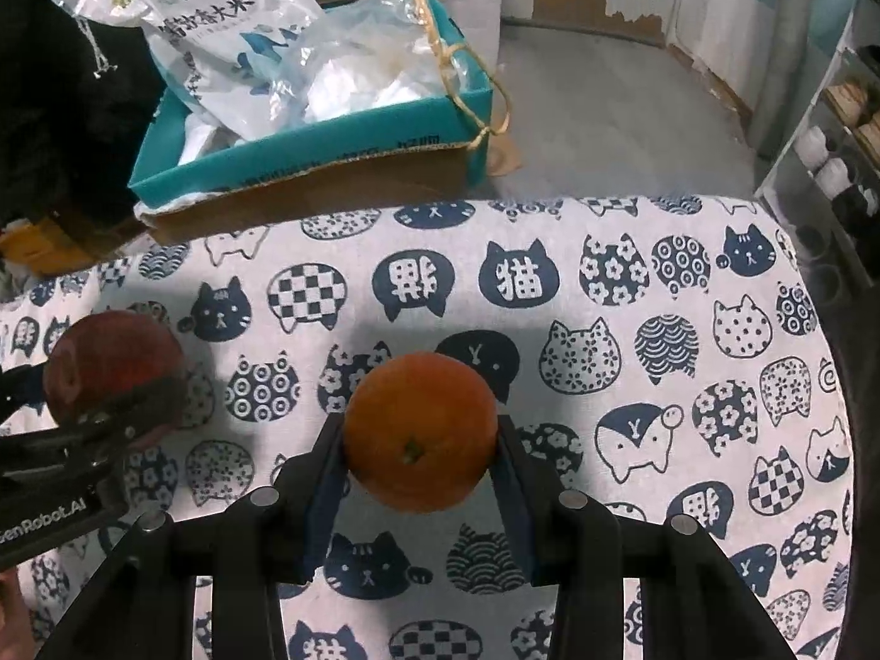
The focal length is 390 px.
After rotating the picture a whole turn, is the orange at (420, 431) on the right or left of the apple? Answer: right
Suppose the picture is mirrored top-to-bottom. Is the apple then to the left or right of the orange at (420, 431)? Answer: left
